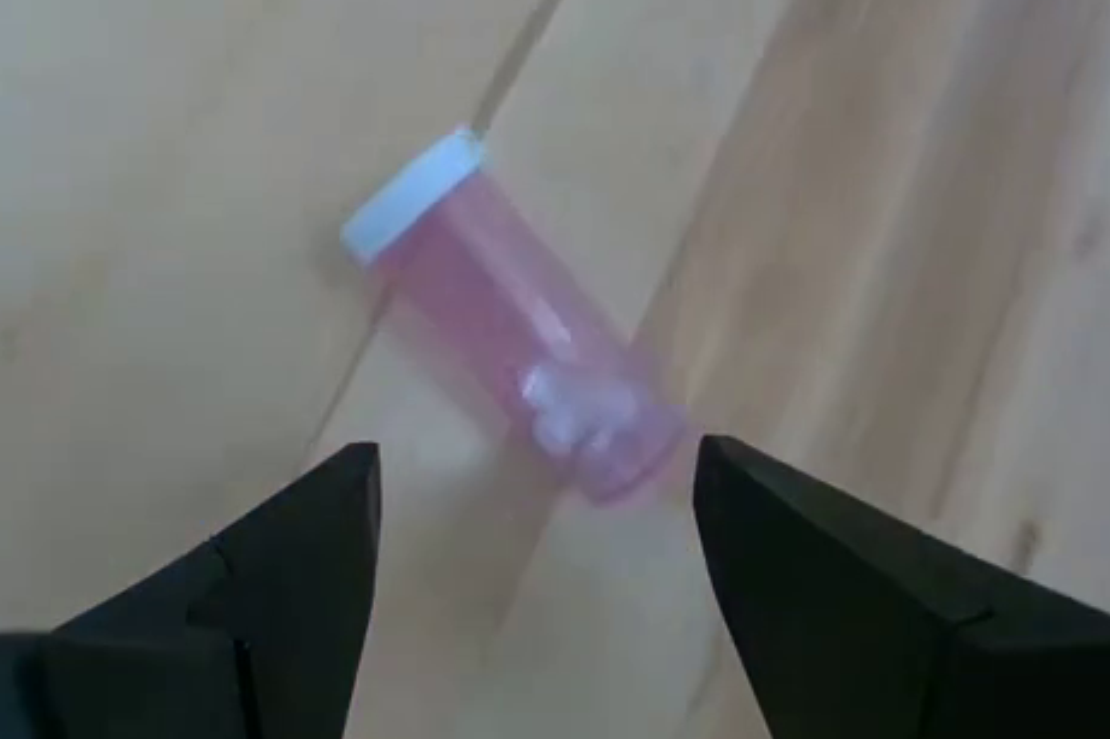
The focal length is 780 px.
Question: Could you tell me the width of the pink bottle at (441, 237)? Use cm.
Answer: 3 cm

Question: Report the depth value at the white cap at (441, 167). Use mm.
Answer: 127 mm

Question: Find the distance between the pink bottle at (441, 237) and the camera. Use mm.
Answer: 134 mm

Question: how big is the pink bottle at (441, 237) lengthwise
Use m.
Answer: 0.07 m

